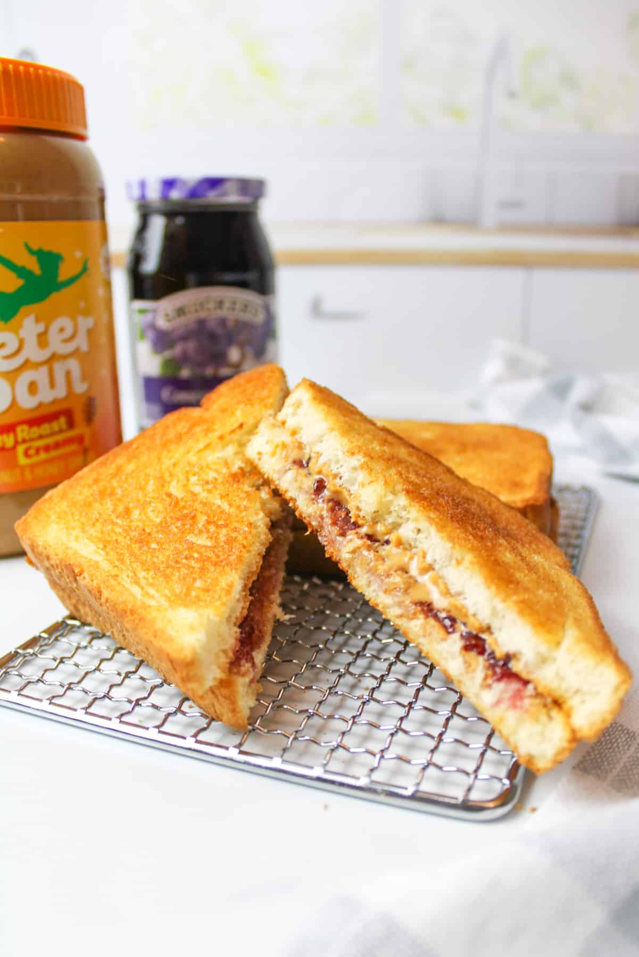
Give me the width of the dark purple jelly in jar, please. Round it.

3in.

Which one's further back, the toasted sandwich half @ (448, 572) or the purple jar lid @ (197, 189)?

The purple jar lid.

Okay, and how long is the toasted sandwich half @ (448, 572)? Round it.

6in.

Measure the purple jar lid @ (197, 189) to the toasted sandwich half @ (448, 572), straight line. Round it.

10in.

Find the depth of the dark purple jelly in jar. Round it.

21in.

